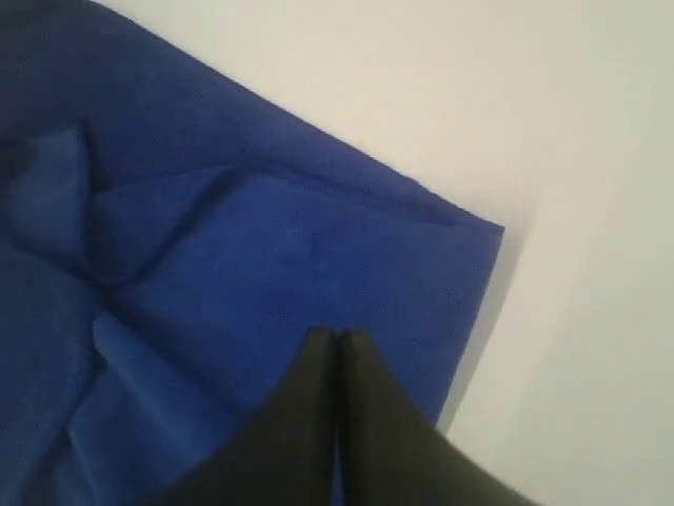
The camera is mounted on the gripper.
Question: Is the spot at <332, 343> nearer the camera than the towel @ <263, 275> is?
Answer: Yes.

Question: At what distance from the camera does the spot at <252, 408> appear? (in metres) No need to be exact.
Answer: Approximately 0.25 metres.

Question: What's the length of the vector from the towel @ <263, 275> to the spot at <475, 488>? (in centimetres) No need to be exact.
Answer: 20 centimetres or so.

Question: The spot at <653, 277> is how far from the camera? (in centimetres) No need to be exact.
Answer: Roughly 24 centimetres.

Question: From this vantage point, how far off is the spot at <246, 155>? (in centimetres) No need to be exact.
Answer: Estimated at 27 centimetres.

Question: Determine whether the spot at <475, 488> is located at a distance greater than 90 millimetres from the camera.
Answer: No.

